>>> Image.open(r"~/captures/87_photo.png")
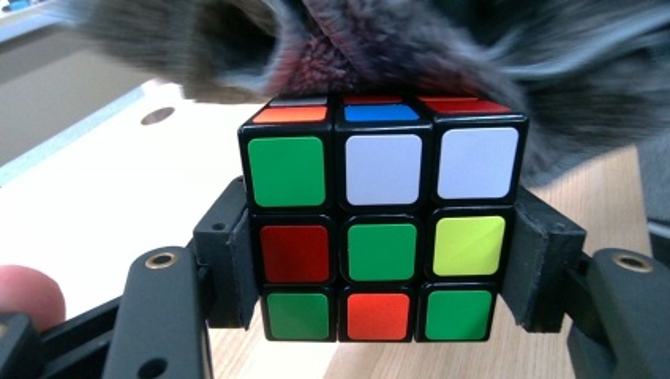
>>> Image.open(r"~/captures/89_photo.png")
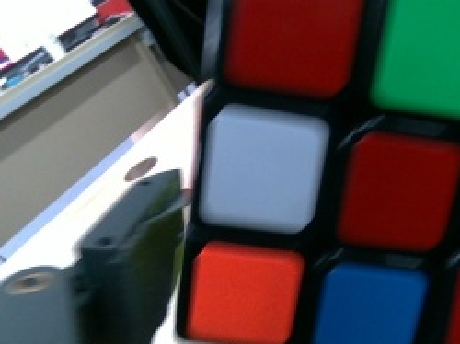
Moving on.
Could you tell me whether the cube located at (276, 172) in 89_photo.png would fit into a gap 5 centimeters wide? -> Yes.
